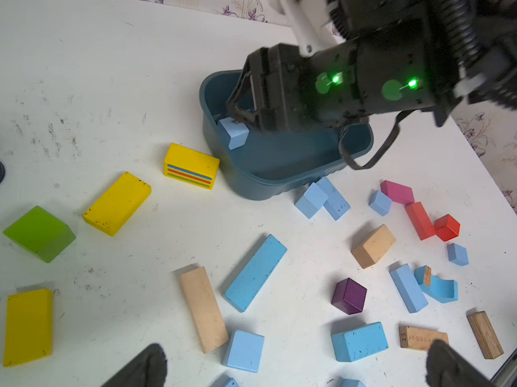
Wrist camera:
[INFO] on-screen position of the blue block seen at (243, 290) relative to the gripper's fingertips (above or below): above
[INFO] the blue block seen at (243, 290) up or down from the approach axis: down
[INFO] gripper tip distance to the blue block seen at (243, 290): 20.3 centimetres
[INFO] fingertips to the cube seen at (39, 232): 25.3 centimetres
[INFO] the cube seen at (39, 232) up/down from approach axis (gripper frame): down: 3.2 centimetres
